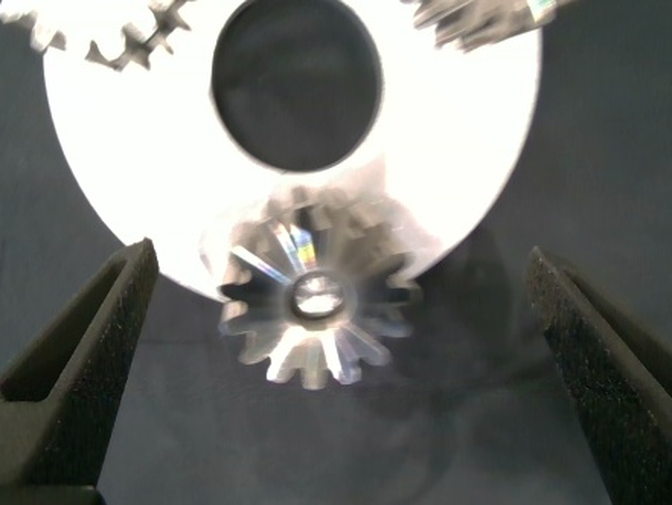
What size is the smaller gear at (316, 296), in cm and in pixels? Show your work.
Actual span ≈ 4.5 cm
Edges: (301, 374), (338, 193)
Span in the image = √((338 - 301)² + (374 - 193)²) = 185 px
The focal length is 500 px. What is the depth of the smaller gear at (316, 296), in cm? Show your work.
Distance from the camera = focal length × actual span / span in the image = 500 × 4.5 / 185 = 12.2 cm
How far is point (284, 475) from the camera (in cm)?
18.9
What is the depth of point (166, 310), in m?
0.165
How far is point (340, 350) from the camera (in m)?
0.119
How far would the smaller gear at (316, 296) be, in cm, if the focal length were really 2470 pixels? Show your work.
Distance from the camera = focal length × actual span / span in the image = 2470 × 4.5 / 185 = 60.1 cm
